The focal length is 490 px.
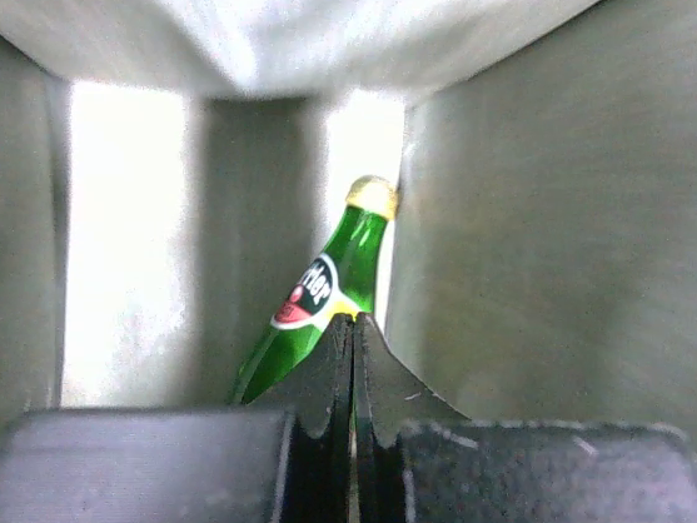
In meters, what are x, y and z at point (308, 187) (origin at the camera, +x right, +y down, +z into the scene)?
(-0.023, -0.042, 0.278)

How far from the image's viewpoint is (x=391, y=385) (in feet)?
0.293

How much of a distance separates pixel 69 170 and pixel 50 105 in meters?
0.033

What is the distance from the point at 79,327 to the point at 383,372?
0.229m

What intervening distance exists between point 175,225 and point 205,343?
6.8 centimetres

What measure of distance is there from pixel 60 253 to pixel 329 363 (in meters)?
0.215

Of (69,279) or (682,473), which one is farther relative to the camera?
(69,279)

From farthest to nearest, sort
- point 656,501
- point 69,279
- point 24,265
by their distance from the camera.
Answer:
point 69,279
point 24,265
point 656,501

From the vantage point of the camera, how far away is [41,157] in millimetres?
235

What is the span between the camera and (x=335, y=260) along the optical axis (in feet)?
0.845

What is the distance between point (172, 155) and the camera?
0.265 metres

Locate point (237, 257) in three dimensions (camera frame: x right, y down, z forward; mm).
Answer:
(-62, -2, 275)

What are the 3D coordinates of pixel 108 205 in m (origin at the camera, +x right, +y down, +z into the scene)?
(-0.128, -0.030, 0.260)

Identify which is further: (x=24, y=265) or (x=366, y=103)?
(x=366, y=103)

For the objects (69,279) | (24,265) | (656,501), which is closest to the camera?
(656,501)

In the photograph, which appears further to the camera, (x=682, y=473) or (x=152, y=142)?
(x=152, y=142)

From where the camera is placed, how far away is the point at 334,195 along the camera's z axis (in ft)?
0.923

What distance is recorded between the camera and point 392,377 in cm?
9.4

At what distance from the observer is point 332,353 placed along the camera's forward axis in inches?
4.26

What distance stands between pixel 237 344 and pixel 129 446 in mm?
253

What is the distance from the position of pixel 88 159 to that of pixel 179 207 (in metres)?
0.052

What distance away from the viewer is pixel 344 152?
0.282 meters

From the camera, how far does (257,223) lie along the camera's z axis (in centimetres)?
27.4
